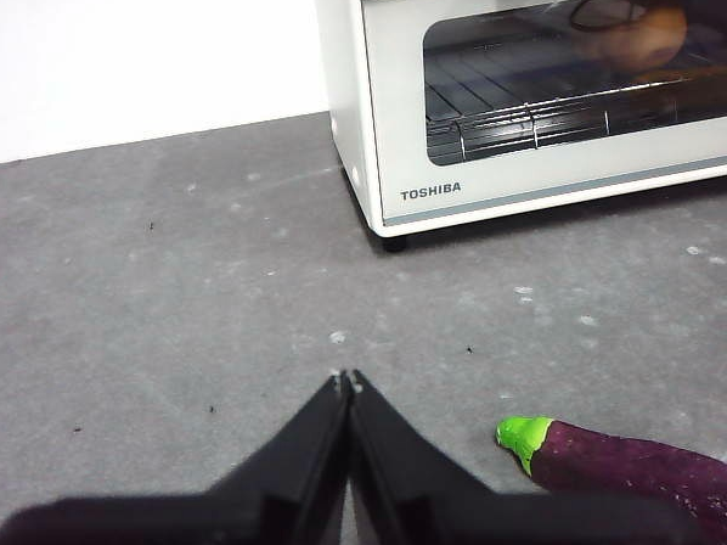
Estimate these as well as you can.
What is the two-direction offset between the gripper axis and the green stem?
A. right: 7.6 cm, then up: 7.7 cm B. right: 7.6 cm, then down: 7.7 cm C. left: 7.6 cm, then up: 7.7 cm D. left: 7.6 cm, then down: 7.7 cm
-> B. right: 7.6 cm, then down: 7.7 cm
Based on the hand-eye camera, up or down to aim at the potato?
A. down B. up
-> B. up
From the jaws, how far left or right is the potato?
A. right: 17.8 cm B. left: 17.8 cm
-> A. right: 17.8 cm
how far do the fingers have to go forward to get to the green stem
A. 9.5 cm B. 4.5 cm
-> A. 9.5 cm
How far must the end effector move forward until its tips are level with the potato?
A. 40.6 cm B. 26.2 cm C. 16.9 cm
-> B. 26.2 cm
